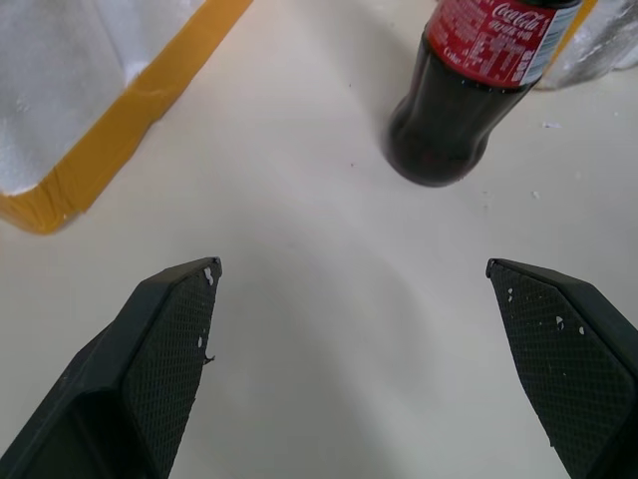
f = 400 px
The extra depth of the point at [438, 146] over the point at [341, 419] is 1.9 inches.
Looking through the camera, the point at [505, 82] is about 6.0 inches away.
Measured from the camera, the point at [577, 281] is 3.0 inches away.
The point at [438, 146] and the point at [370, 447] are 5.7 inches apart.
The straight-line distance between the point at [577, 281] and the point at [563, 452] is 1.3 inches.
